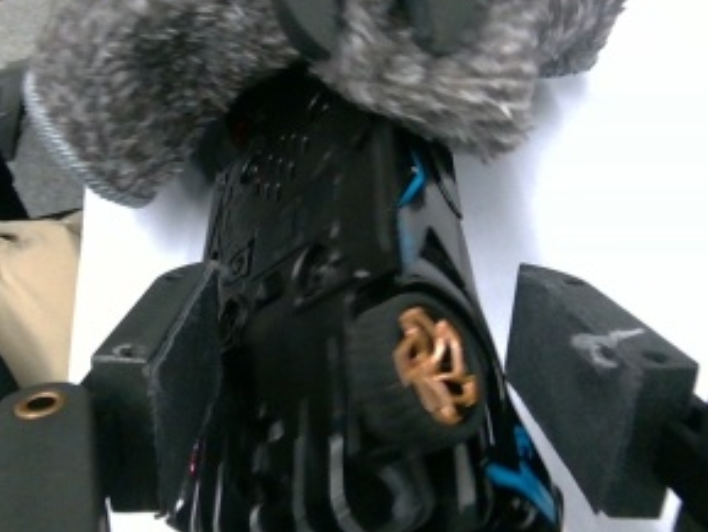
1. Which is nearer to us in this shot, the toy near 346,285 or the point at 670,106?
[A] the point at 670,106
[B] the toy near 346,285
B
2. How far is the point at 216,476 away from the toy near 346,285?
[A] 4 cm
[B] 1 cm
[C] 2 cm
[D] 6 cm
A
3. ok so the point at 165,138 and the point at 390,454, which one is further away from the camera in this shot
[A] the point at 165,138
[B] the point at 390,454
A
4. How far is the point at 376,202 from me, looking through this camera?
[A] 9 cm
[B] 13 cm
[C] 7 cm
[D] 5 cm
A
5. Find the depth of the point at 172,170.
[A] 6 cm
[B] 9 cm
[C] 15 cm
C
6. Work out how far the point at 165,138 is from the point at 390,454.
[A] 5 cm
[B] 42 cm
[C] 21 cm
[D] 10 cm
D
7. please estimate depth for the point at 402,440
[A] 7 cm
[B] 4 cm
A
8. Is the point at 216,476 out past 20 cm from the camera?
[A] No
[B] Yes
A
